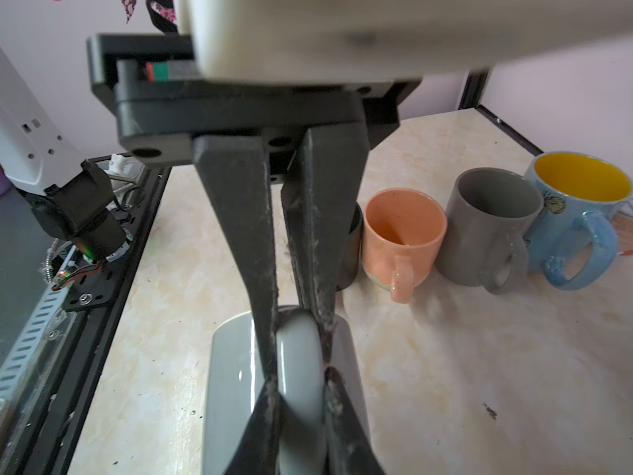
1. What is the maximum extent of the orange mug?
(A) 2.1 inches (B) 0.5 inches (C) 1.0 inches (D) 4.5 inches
(D)
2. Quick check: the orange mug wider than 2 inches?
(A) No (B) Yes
(B)
